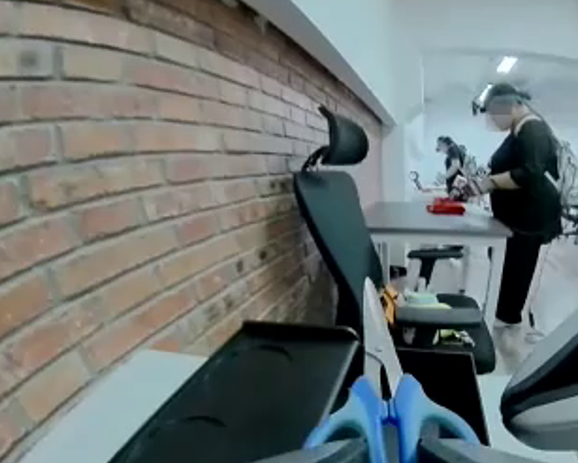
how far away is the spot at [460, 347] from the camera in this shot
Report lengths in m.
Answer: ~0.77m
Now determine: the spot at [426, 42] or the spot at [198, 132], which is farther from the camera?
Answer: The spot at [426, 42]
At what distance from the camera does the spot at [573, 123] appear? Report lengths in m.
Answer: ~3.18m
